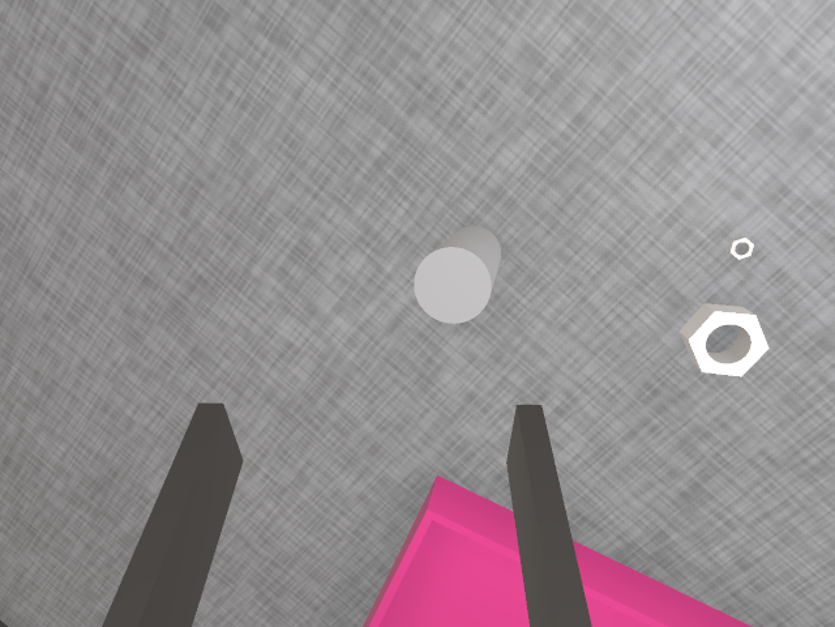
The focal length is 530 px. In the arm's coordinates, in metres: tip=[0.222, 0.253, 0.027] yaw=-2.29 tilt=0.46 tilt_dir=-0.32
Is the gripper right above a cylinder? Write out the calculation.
Cylinder: at (458, 276)
Where the gripper would land: (445, 307)
Error right in the picture ≈ 0.005 m
Error up in the picture ≈ 0.012 m
Picture right, in the arm's axes = (cos(yaw), sin(yaw)) = (cos(-2.29), sin(-2.29)) = (-0.659, -0.752)
Picture up, in the arm's axes = (-sin(yaw), cos(yaw)) = (0.752, -0.659)
Move = error right · picture right + error up · picture up = 0.005 · (-0.659, -0.752) + 0.012 · (0.752, -0.659) = (0.006, -0.012) m
Target = tip + move = (0.222, 0.253) + (0.006, -0.012) = (0.228, 0.241) m
Length of the move = √(0.006² + (-0.012)²) = 0.013 m
Lined up (within 0.02 m)? 0.013 < 0.02, so yes
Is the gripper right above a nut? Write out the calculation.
Nut: at (744, 252)
Where the gripper would land: (445, 307)
Error right in the picture ≈ 0.138 m
Error up in the picture ≈ 0.014 m
Picture right, in the arm's axes = (cos(yaw), sin(yaw)) = (cos(-2.29), sin(-2.29)) = (-0.659, -0.752)
Picture up, in the arm's axes = (-sin(yaw), cos(yaw)) = (0.752, -0.659)
Move = error right · picture right + error up · picture up = 0.138 · (-0.659, -0.752) + 0.014 · (0.752, -0.659) = (-0.080, -0.113) m
Target = tip + move = (0.222, 0.253) + (-0.080, -0.113) = (0.142, 0.140) m
Length of the move = √((-0.080)² + (-0.113)²) = 0.138 m
Lined up (within 0.02 m)? 0.138 ≥ 0.02, so no
